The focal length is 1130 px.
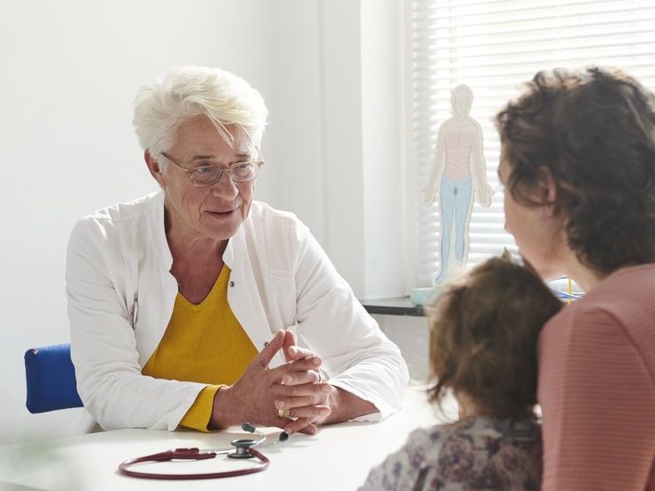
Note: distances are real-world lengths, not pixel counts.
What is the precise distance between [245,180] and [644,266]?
1296 mm

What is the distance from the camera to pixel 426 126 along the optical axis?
3.87 meters

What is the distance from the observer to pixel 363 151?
3.79 metres

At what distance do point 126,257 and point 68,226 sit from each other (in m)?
0.97

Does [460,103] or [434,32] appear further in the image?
[434,32]

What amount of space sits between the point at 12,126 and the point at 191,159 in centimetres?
95

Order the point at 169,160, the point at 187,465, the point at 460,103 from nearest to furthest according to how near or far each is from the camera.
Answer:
the point at 187,465, the point at 169,160, the point at 460,103

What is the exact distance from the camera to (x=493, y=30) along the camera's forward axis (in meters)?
3.73

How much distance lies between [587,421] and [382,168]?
2.77 m

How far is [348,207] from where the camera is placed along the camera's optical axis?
3840 mm

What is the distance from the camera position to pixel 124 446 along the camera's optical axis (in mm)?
1948

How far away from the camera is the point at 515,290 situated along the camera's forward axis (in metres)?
1.30

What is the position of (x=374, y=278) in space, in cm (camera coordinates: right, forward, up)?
(16, 384, -11)

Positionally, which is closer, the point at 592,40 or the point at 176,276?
the point at 176,276

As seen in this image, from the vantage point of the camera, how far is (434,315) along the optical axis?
53.9 inches

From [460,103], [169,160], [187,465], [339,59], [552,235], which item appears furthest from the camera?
[339,59]

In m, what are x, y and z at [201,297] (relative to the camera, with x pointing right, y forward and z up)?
(-0.28, 2.49, -0.11)

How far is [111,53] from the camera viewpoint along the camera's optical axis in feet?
11.2

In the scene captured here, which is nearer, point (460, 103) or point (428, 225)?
point (460, 103)

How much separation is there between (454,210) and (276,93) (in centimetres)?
101

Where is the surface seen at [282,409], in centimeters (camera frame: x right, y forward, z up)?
(-8, 201, -29)

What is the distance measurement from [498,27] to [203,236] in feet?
5.52

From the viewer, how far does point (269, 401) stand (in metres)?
2.02
